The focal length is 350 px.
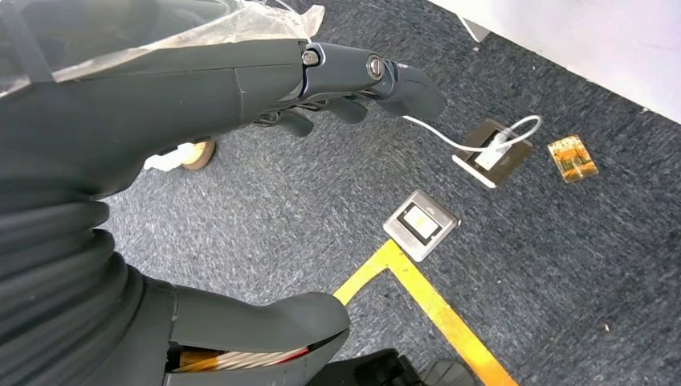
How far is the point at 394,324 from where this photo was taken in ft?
2.251

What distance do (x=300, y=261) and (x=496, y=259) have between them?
43.5 centimetres

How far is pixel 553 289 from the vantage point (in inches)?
23.38

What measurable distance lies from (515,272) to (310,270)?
1.429 feet

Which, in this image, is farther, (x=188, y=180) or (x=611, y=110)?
(x=188, y=180)

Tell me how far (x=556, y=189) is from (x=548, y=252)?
4.91 inches

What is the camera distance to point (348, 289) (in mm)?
757

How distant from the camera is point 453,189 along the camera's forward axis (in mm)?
740

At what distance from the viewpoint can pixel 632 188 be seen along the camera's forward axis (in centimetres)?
60.2

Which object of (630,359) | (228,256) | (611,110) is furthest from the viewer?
(228,256)

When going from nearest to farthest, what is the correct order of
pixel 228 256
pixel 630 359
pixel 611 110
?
1. pixel 630 359
2. pixel 611 110
3. pixel 228 256

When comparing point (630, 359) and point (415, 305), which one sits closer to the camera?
point (630, 359)

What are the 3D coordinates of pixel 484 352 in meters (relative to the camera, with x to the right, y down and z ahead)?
(0.251, 0.283, 0.602)

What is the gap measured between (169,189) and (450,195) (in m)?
0.946

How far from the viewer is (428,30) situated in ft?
3.095

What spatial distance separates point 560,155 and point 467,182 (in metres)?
0.179

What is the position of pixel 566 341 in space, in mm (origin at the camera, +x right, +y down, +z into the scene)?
(368, 246, 560)

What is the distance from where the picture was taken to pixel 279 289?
0.835 m

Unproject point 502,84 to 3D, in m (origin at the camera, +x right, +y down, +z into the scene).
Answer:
(0.369, -0.244, 0.788)

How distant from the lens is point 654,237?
22.18 inches

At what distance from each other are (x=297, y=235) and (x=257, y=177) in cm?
25.0

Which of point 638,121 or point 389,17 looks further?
point 389,17

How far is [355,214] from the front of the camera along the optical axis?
821mm
